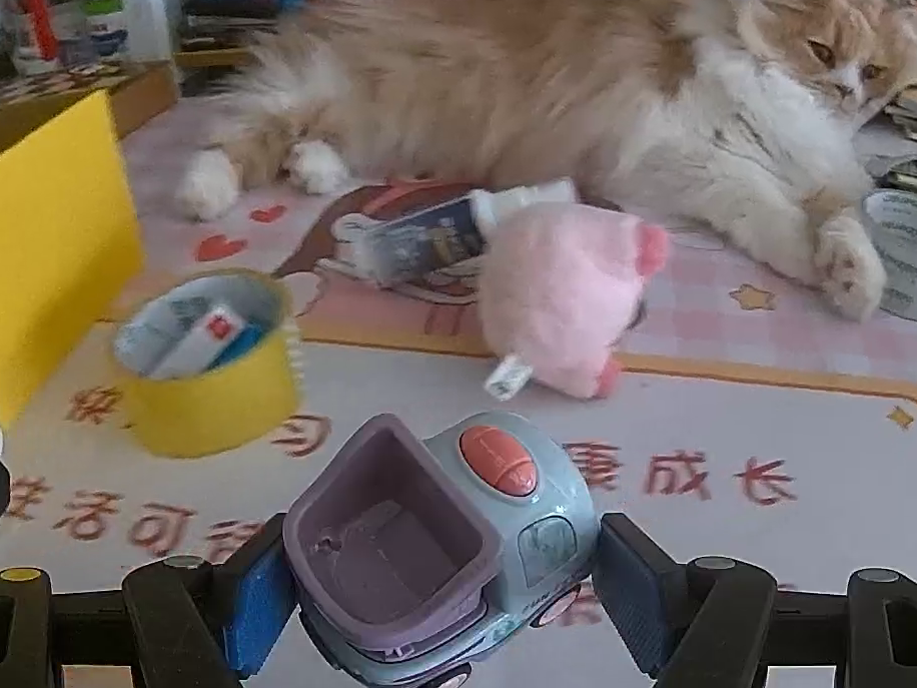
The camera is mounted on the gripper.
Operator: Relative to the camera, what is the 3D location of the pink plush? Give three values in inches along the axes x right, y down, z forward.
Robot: (1.9, -1.2, 11.5)
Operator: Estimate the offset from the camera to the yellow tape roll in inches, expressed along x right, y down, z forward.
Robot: (-3.6, 1.0, 11.7)
